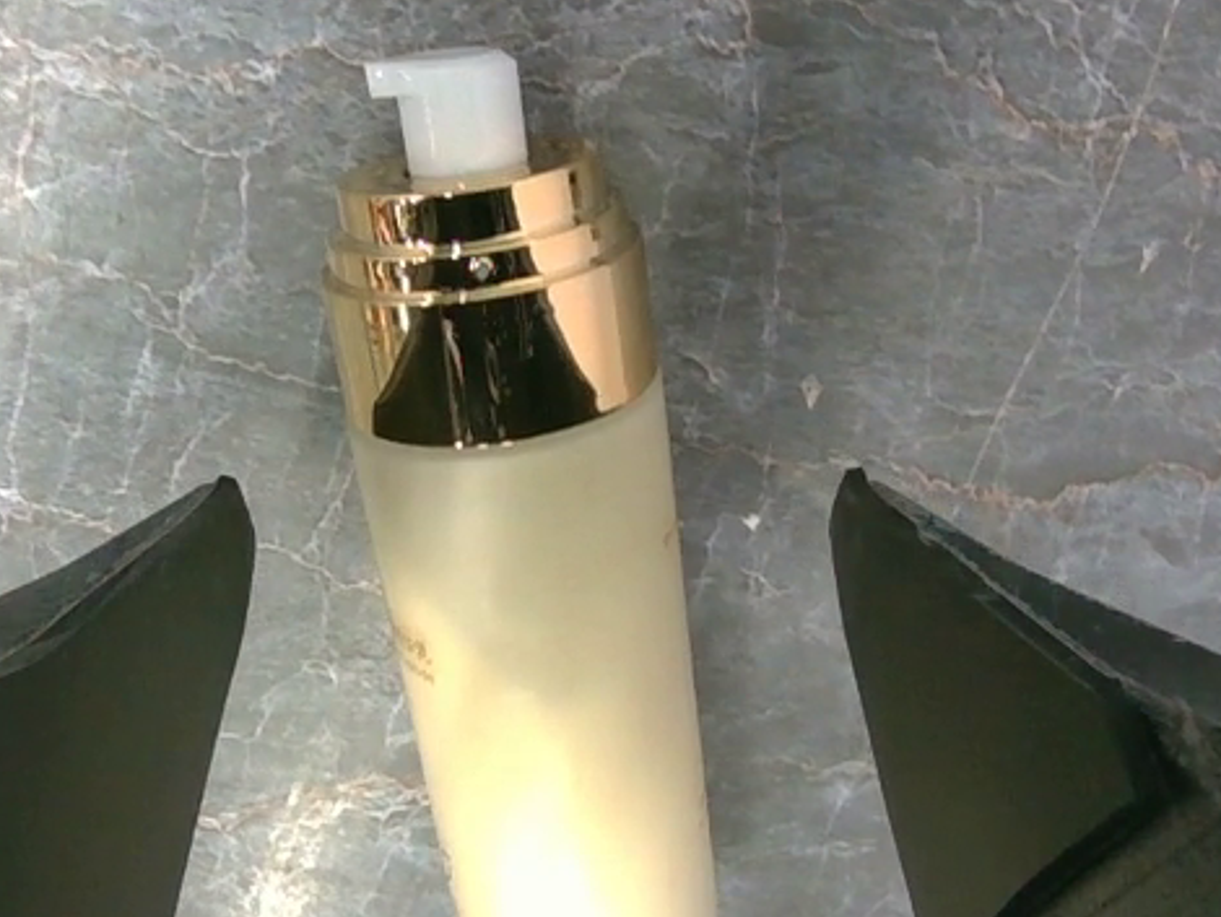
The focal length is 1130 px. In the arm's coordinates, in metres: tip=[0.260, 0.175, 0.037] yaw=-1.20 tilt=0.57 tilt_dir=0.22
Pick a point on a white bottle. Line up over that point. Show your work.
White bottle: at (487, 284)
Where the gripper would land: (541, 506)
Offset right in the picture: about -0.007 m
Offset up in the picture: about 0.032 m
Picture right, in the arm's axes = (cos(yaw), sin(yaw)) = (cos(-1.20), sin(-1.20)) = (0.362, -0.932)
Picture up, in the arm's axes = (-sin(yaw), cos(yaw)) = (0.932, 0.362)
Move = offset right * picture right + offset up * picture up = -0.007 * (0.362, -0.932) + 0.032 * (0.932, 0.362) = (0.027, 0.018) m
Target = tip + move = (0.260, 0.175) + (0.027, 0.018) = (0.287, 0.193) m
Length of the move = sqrt(0.027^2 + 0.018^2) = 0.032 m
Lined up before the move (within 0.02 m)? 0.032 >= 0.02, so no
